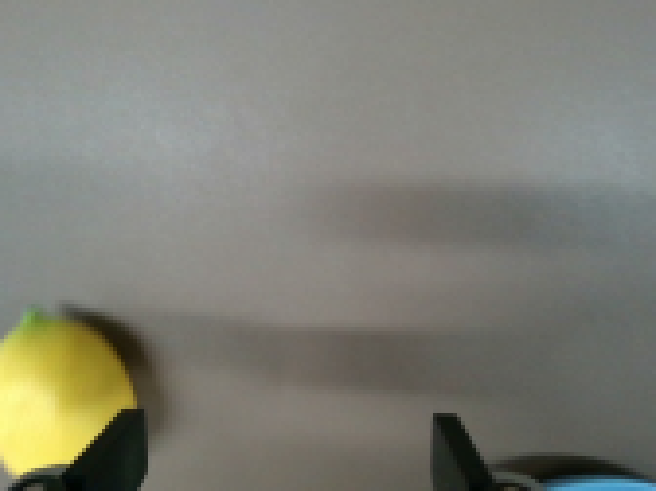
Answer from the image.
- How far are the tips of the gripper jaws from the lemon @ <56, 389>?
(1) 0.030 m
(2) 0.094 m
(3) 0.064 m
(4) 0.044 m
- (2)
